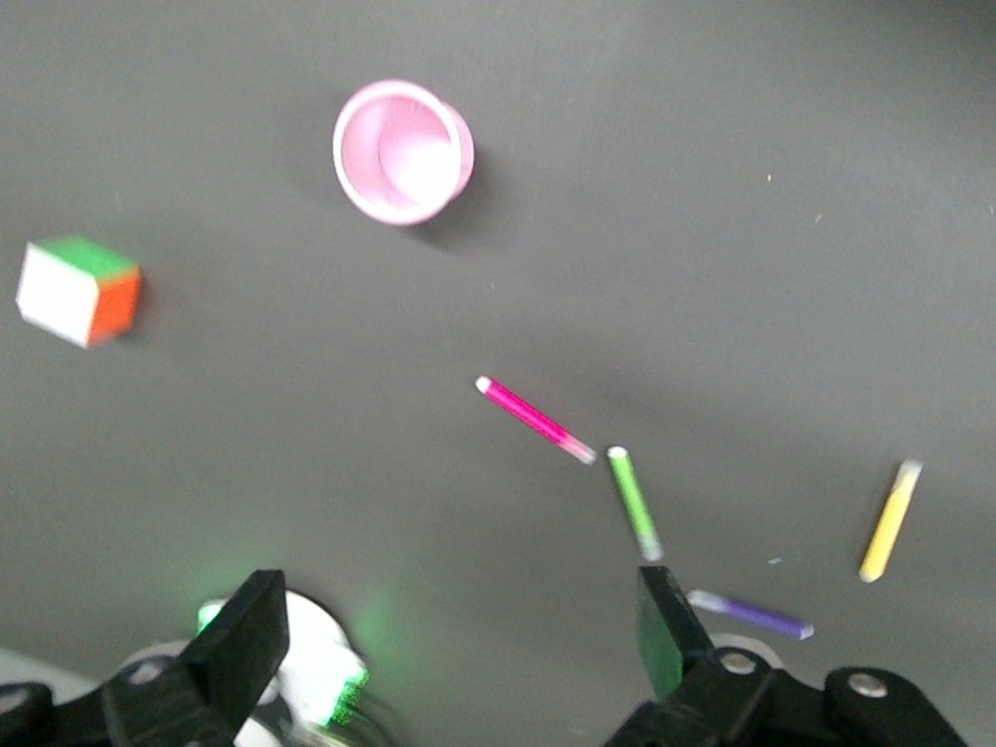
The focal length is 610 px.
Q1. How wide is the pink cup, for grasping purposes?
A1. 3.7 inches.

